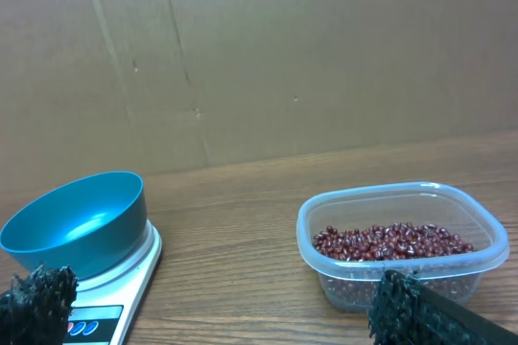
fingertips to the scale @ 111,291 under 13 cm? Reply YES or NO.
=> NO
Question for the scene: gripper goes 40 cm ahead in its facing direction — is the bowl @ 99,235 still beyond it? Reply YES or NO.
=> NO
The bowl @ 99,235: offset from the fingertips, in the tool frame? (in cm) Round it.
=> 13 left, 12 down, 19 forward
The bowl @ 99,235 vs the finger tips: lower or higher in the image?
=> higher
